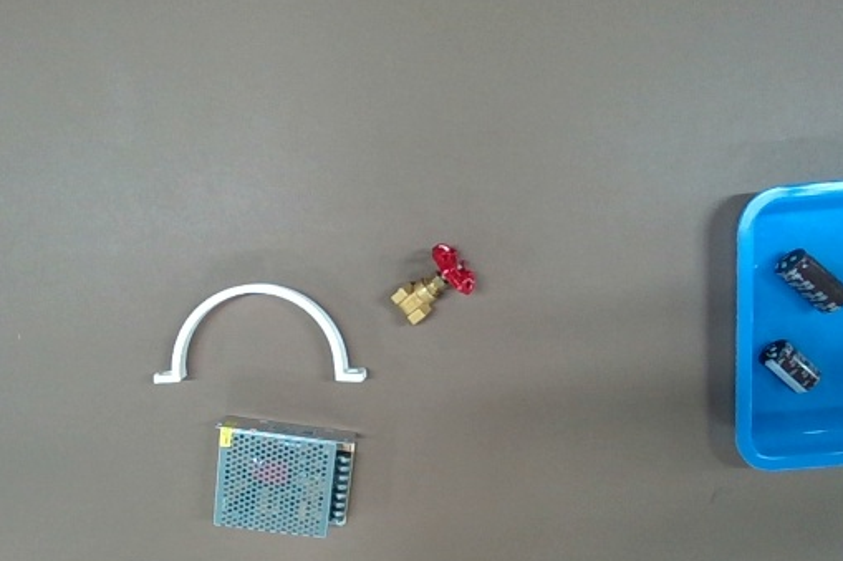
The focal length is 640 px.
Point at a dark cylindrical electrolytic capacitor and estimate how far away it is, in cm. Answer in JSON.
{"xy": [809, 278], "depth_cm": 56.3}
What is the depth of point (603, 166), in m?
0.585
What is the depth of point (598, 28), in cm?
56.4
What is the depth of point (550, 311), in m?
0.610
